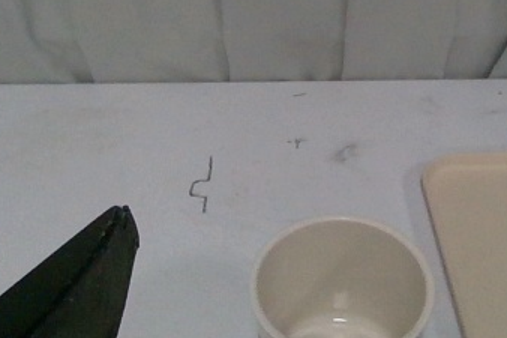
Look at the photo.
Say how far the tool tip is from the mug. 0.294 m
